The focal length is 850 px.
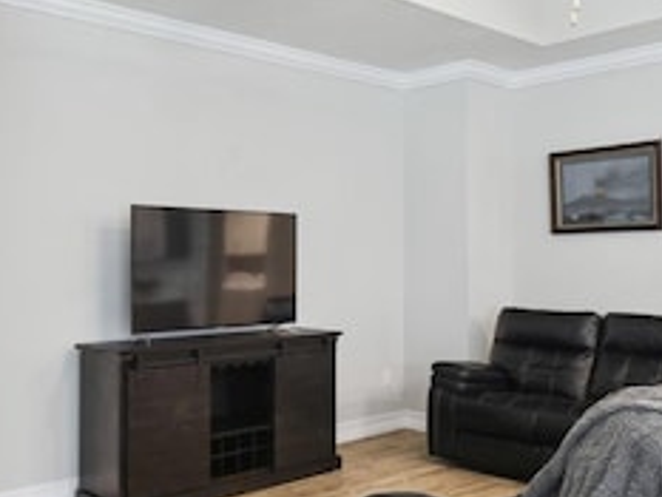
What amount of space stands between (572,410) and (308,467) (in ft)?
5.13

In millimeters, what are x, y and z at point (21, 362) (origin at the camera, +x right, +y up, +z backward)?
(-1599, -587, -4279)

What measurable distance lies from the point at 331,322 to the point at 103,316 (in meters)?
1.79

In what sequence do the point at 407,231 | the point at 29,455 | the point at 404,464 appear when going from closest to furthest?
1. the point at 29,455
2. the point at 404,464
3. the point at 407,231

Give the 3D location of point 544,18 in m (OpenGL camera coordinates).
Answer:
(1.37, 1.48, -5.58)

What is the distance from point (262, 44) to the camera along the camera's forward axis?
5.39 m

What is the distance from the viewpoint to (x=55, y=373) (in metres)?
4.42

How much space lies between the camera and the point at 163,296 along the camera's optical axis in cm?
458

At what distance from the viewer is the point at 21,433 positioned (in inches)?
168

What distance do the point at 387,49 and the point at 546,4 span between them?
3.48ft

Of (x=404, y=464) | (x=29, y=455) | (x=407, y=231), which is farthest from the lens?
(x=407, y=231)

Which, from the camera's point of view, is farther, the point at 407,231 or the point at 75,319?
the point at 407,231

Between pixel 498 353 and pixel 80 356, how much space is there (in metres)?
2.75

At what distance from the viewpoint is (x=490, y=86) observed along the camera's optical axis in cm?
626

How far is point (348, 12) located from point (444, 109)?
1.63 metres

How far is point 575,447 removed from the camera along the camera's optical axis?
2.10m

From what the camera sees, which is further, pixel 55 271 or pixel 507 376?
pixel 507 376

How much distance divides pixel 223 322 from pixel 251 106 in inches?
57.1

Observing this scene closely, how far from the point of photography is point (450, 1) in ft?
15.9

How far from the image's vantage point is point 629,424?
2.00 metres

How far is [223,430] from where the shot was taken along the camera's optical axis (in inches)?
188

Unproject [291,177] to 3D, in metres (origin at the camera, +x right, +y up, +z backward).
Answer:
(-0.28, 0.47, -5.66)
